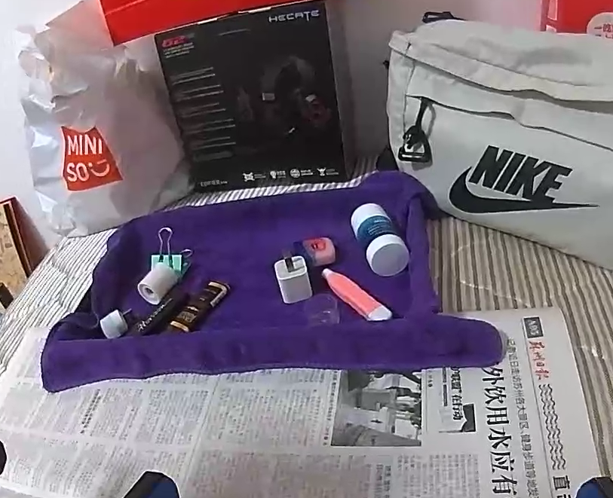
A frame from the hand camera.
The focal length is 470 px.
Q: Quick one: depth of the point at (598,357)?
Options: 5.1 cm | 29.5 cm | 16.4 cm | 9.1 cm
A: 29.5 cm
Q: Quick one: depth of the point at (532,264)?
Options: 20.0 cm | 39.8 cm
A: 39.8 cm
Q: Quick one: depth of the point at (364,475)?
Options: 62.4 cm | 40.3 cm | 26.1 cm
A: 26.1 cm
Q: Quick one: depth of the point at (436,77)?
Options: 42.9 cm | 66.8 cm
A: 42.9 cm
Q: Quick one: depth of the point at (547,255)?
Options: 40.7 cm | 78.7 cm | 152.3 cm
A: 40.7 cm
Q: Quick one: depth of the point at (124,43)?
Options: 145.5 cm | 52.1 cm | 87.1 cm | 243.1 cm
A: 52.1 cm
